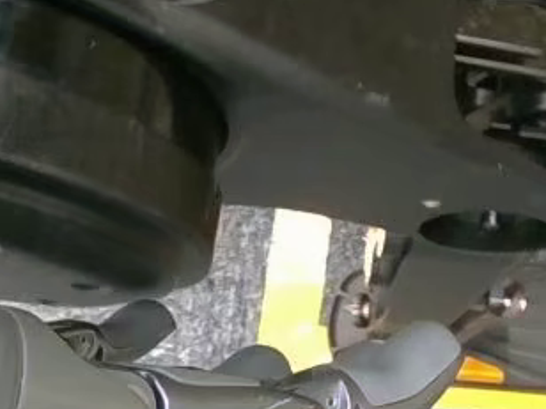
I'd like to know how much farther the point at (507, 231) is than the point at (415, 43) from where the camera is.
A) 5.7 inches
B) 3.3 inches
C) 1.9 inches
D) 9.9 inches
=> B
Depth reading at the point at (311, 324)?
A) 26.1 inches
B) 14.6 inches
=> A
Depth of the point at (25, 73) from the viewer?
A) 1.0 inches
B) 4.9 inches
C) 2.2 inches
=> B
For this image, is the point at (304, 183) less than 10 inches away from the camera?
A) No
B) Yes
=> B
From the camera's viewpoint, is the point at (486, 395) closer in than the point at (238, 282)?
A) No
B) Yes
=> B
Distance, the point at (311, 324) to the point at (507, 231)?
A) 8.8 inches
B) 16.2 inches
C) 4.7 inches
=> B
